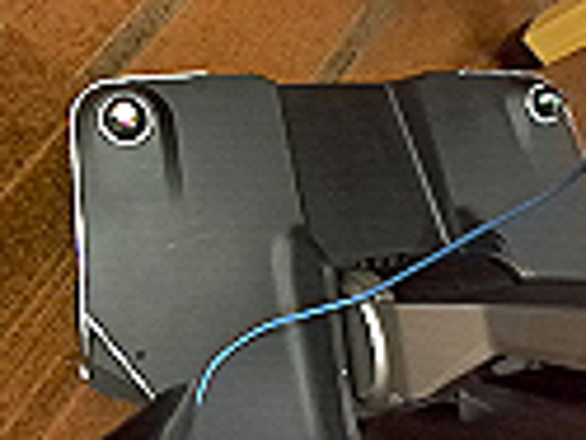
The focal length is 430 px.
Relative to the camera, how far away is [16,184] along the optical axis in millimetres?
651

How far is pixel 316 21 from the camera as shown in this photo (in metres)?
0.786

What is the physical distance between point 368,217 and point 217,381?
0.843ft

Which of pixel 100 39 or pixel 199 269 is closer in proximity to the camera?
pixel 199 269

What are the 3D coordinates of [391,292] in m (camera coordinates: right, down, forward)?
(0.085, 0.064, 0.382)

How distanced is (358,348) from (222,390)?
127mm

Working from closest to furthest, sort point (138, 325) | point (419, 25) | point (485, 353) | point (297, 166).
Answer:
point (485, 353) → point (138, 325) → point (297, 166) → point (419, 25)

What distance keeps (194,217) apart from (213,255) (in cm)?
4.3

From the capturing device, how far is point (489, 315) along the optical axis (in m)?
0.299

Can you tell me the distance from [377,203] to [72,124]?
35.3 centimetres

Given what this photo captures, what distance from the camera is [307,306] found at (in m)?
0.413

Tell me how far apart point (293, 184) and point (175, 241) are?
0.453 feet

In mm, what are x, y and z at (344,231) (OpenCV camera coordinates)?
(58, 14, 500)

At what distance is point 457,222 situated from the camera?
527mm

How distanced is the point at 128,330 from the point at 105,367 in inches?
1.49

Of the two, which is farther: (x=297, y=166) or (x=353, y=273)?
(x=297, y=166)

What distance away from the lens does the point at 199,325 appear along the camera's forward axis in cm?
39.0

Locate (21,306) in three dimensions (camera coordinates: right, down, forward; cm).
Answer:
(-33.6, 10.7, 49.5)

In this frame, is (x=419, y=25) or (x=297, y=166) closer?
(x=297, y=166)

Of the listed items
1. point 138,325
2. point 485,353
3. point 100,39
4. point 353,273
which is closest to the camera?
point 485,353

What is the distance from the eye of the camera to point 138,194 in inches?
16.10

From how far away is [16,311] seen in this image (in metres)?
0.496

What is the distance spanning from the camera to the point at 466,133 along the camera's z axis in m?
0.564
